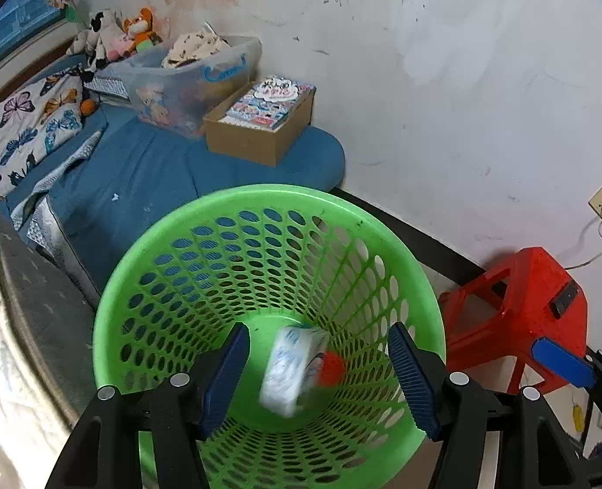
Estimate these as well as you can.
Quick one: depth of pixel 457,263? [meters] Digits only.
0.846
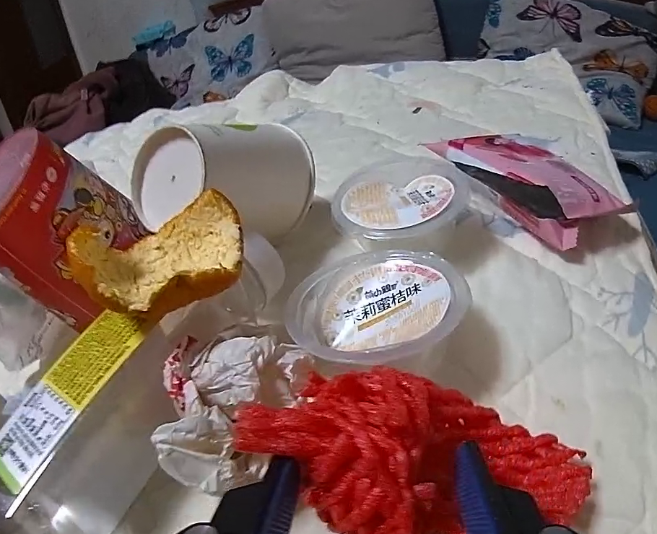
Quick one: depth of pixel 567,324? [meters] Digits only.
0.177
